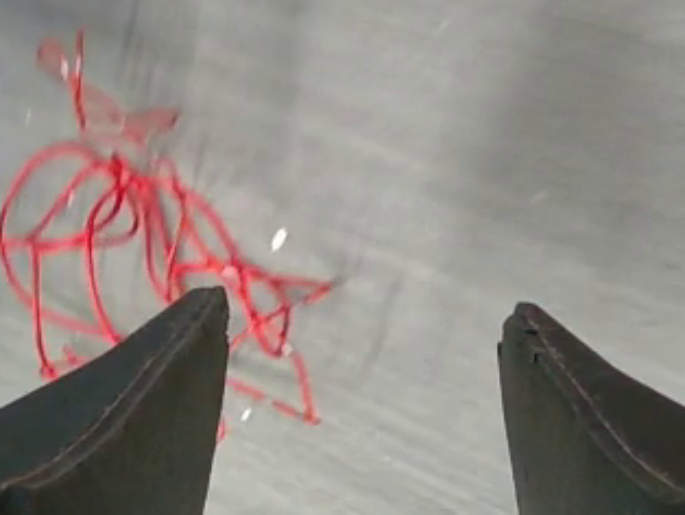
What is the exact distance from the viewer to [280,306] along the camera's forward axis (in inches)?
10.59

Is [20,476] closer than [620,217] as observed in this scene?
Yes

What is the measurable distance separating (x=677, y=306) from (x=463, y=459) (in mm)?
78

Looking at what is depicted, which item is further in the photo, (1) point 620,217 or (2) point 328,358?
(2) point 328,358

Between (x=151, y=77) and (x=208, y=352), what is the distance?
0.518 ft

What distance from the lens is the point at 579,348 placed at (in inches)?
4.55

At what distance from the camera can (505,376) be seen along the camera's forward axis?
0.14m

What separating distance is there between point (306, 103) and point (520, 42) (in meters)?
0.07

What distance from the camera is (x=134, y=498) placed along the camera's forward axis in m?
0.09

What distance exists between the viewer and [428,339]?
0.25 metres

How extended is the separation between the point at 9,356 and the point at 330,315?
0.14m

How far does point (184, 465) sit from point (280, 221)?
14.9 cm

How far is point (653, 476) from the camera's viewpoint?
0.238ft

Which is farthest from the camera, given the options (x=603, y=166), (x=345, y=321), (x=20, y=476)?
(x=345, y=321)

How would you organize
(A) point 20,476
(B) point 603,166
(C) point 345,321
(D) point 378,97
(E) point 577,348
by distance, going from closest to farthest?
(A) point 20,476 → (E) point 577,348 → (B) point 603,166 → (D) point 378,97 → (C) point 345,321

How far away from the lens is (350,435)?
27.0 centimetres

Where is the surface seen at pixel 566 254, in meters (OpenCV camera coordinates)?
(0.060, -0.001, 0.228)

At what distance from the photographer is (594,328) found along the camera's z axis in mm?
230

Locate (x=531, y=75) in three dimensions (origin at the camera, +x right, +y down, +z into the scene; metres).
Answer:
(0.050, -0.048, 0.220)

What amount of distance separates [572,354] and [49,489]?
0.07m

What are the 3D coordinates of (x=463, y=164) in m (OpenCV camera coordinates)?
(0.034, -0.026, 0.234)

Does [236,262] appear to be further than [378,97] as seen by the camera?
Yes

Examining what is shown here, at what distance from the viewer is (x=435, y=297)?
0.25 meters
